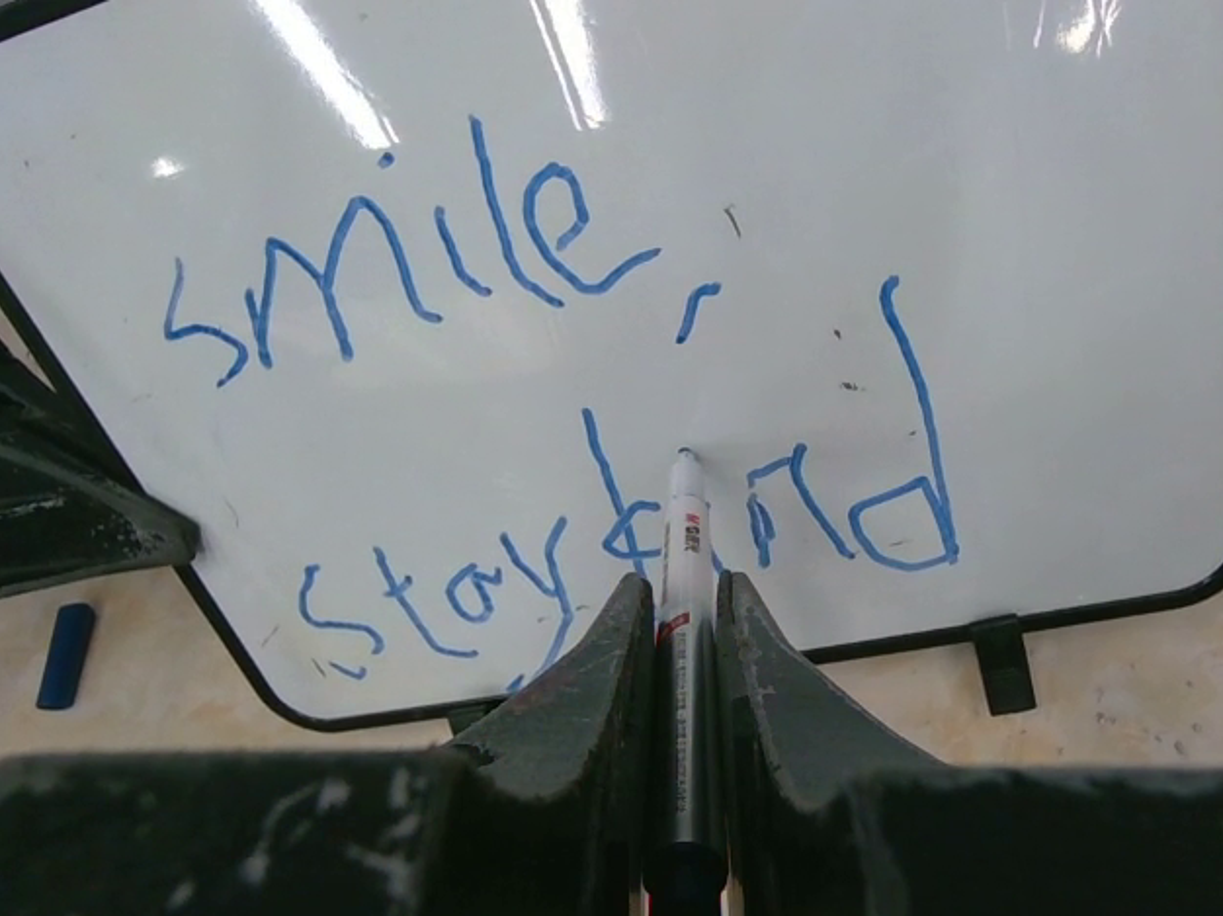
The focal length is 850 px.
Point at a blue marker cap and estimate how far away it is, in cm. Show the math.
Position in the image: (73, 624)
Opposite edges: (54, 709), (79, 603)
Span in pixels = sqrt((79 - 54)^2 + (709 - 603)^2) = 109 px
Physical span ≈ 4.2 cm
Distance from the camera = focal length * physical span / span in pixels = 850 * 4.2 / 109 = 32.8 cm
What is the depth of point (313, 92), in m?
0.18
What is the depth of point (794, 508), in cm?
22.3
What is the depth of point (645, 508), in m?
0.23
